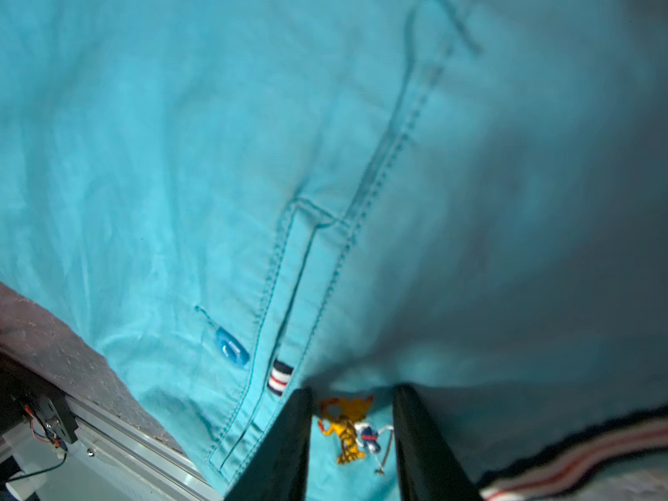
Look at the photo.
> Would the spot at (x=112, y=480) be more than 80 centimeters from the camera in this shot? Return a boolean.
false
> Would the spot at (x=393, y=392) be more than 4.6 centimeters from the camera in this shot? Return a boolean.
true
> Would the spot at (x=314, y=411) be more than 8.4 centimeters from the camera in this shot? Return a boolean.
true
> Would the spot at (x=254, y=189) be more than 21 centimeters from the camera in this shot? Return a boolean.
false
> Would the spot at (x=535, y=206) be more than 4 centimeters from the camera in this shot? Return a boolean.
true
> Would the spot at (x=332, y=77) be more than 20 centimeters from the camera in this shot? Return a boolean.
false
> what depth is the spot at (x=649, y=348) at
A rough figure will do.
7 centimeters
